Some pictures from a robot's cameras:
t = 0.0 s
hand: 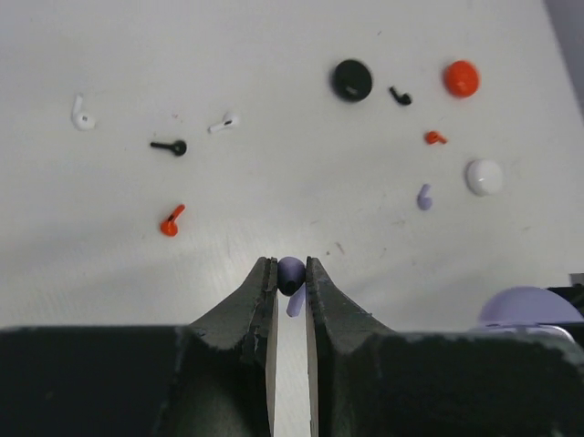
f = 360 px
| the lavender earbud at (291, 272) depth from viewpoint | 14 centimetres |
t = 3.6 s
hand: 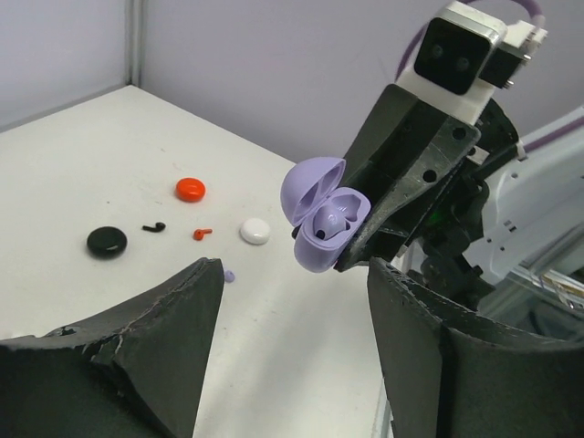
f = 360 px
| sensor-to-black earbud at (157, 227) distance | 53 centimetres |
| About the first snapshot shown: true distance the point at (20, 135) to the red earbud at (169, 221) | 14 centimetres |
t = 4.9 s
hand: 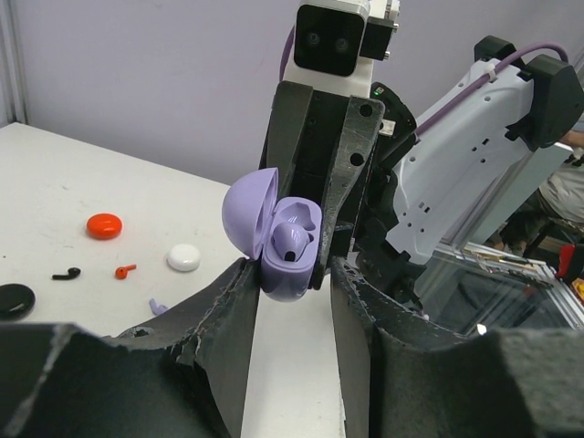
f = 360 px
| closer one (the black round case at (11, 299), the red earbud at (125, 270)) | the black round case |
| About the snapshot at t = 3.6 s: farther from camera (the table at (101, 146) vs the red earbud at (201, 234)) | the table |
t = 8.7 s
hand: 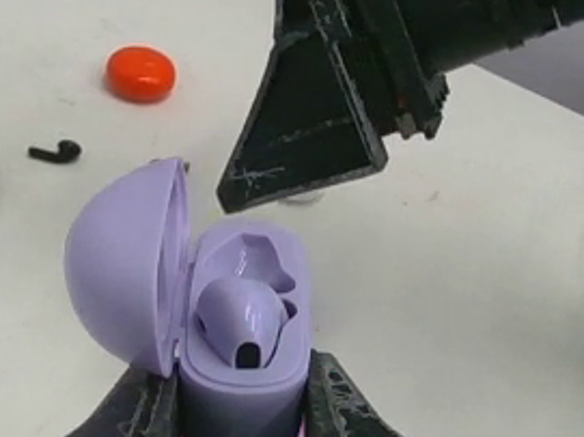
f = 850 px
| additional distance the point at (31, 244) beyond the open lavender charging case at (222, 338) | 35 centimetres |
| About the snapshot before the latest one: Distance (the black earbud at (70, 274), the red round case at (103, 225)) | 9 centimetres |
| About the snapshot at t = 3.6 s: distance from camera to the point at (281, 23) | 68 centimetres |
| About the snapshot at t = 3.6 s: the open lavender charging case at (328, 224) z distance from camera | 16 centimetres |
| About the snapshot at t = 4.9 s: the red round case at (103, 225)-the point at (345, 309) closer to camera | the point at (345, 309) |
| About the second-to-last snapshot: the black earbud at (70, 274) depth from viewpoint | 47 centimetres |
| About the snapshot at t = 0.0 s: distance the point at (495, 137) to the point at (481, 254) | 17 centimetres |
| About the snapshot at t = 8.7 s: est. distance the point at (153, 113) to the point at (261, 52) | 13 centimetres |
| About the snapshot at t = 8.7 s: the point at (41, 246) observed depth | 48 centimetres |
